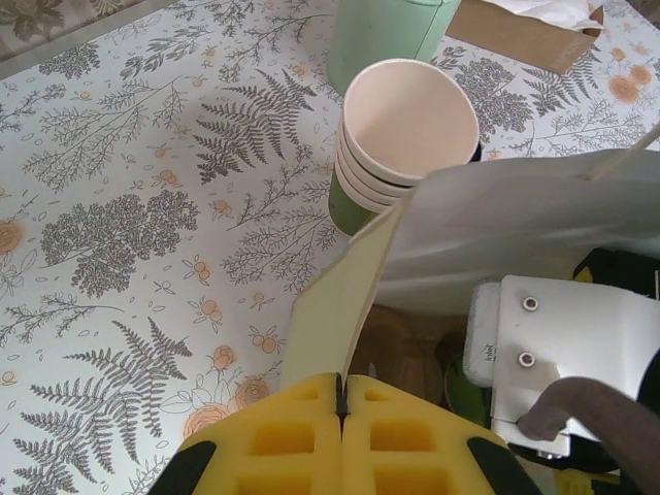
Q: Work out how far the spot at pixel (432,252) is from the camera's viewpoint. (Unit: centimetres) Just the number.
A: 18.8
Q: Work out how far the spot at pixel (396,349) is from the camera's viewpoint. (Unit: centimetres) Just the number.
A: 32.1
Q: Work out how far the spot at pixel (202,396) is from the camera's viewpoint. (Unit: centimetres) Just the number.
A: 32.5
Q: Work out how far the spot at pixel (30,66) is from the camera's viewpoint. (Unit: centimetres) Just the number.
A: 39.9
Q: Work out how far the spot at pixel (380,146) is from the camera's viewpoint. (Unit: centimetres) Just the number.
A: 32.6
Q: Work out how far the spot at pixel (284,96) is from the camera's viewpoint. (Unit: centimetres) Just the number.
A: 42.5
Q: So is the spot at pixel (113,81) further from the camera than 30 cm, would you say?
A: Yes
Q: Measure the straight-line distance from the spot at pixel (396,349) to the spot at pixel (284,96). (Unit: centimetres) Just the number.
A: 28.3
